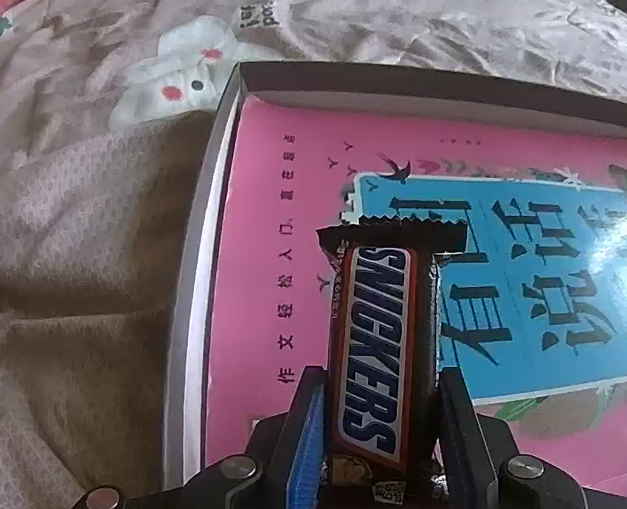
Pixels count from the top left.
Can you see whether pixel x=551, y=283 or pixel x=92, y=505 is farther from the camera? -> pixel x=551, y=283
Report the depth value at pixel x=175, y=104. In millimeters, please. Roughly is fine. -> about 236 mm
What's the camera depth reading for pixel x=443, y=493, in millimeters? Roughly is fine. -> about 96 mm
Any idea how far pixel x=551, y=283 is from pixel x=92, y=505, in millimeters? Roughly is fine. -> about 181 mm
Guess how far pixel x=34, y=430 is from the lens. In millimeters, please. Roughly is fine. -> about 126 mm
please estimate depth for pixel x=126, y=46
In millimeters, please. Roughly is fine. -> about 285 mm
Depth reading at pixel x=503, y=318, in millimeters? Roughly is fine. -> about 165 mm
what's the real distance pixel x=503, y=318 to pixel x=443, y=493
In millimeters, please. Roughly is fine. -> about 88 mm
